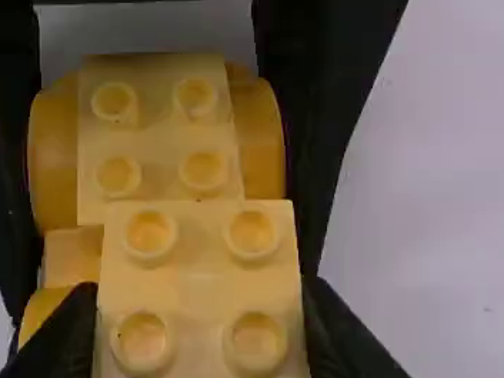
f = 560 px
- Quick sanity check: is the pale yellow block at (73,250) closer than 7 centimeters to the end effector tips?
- Yes
